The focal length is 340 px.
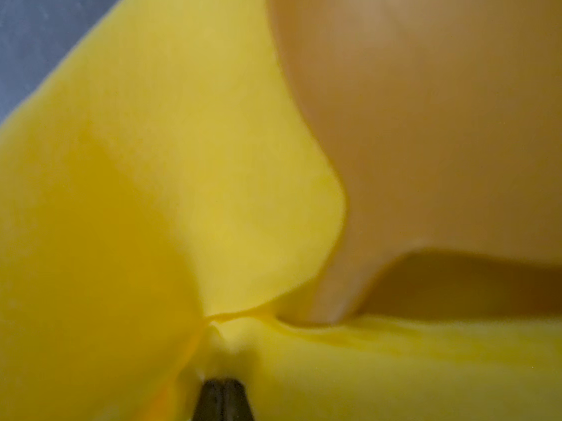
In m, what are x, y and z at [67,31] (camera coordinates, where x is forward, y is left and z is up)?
(0.072, 0.051, 0.040)

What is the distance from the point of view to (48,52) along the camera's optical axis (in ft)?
0.262

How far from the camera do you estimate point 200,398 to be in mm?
82

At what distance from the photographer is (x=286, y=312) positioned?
0.226 ft

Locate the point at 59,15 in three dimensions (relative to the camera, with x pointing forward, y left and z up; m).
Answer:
(0.071, 0.052, 0.043)

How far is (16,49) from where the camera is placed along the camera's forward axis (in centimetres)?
8.8

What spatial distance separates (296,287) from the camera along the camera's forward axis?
0.065 metres

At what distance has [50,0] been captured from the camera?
71 millimetres

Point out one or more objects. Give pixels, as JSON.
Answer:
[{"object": "spoon bowl", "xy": [488, 101]}]

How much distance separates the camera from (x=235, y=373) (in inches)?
3.21

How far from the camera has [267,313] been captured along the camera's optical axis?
0.072m
